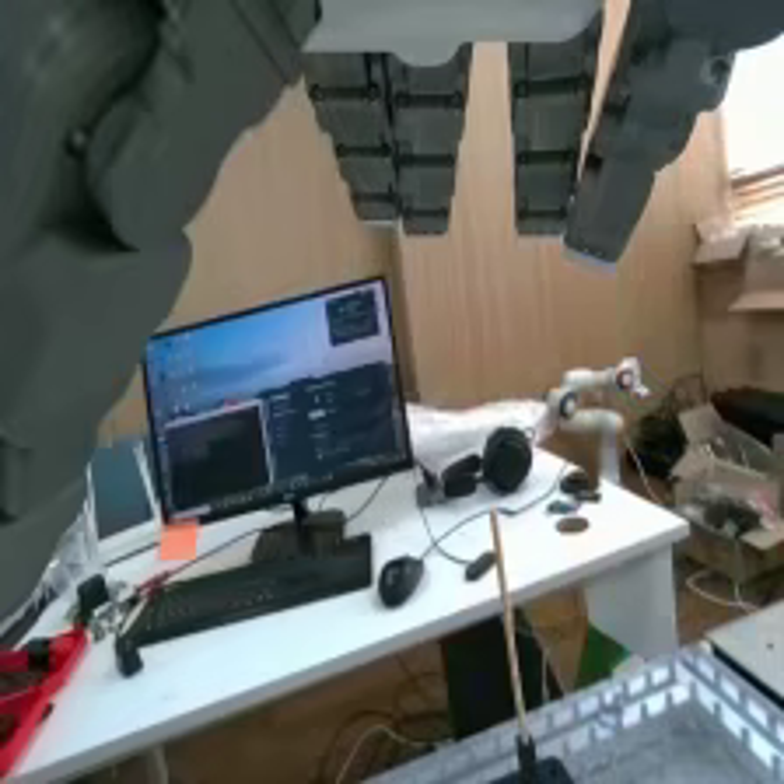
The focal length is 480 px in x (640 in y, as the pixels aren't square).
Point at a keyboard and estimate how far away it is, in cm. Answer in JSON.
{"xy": [257, 589], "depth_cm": 87.3}
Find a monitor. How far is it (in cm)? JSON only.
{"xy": [292, 400], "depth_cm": 103.8}
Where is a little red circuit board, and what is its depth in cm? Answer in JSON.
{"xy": [29, 677], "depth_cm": 77.8}
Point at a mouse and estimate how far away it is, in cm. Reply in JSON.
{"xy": [397, 582], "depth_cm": 77.2}
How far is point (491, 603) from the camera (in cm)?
73.2
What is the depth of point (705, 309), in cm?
313.6
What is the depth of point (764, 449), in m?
2.167
